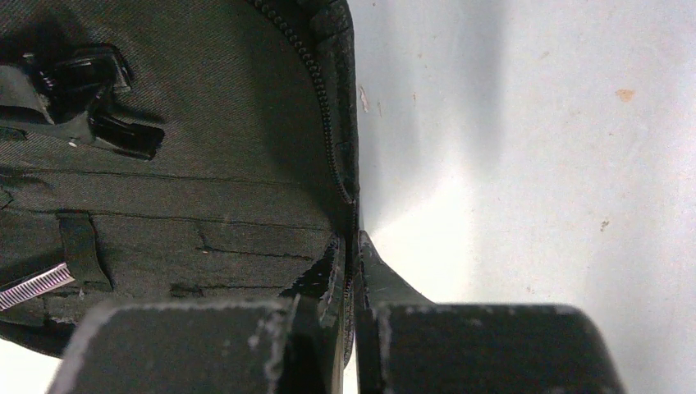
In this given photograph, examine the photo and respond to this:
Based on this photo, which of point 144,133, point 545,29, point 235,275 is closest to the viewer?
point 545,29

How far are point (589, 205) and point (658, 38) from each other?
58 mm

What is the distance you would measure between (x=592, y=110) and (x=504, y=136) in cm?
3.0

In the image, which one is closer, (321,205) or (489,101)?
(489,101)

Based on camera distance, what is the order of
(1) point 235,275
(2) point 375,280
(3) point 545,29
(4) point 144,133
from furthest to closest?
(1) point 235,275 → (4) point 144,133 → (3) point 545,29 → (2) point 375,280

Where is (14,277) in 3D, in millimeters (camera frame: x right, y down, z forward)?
(-170, 40, 176)

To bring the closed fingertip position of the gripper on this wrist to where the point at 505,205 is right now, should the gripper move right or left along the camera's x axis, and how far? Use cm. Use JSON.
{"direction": "right", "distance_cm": 6.1}

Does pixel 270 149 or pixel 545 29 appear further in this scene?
pixel 270 149

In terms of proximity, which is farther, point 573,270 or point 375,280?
point 573,270

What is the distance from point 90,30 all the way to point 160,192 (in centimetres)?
6.4

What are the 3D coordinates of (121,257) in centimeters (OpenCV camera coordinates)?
(-10.9, 2.8, 16.6)

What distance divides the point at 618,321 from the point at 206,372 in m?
0.180

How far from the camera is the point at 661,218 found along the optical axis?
132mm

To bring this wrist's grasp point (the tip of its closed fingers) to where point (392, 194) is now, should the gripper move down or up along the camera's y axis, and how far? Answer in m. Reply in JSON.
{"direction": "up", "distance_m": 0.019}

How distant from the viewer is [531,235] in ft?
0.464

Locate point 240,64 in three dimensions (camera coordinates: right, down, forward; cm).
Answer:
(-4.0, -4.9, 12.7)

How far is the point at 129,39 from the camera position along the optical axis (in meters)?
0.125

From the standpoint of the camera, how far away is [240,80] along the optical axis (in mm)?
129

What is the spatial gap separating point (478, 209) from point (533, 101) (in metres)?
0.044

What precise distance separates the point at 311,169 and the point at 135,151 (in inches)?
2.66

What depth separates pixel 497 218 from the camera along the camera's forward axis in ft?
0.460

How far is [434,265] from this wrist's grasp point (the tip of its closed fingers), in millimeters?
38

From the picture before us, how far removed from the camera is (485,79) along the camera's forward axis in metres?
0.122

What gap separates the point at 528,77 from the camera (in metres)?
0.120

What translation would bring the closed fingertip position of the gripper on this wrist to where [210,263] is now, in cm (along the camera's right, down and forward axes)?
(-6.5, 1.3, 1.4)

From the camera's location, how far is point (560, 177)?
0.132 metres

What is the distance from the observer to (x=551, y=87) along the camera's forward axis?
12.1 centimetres
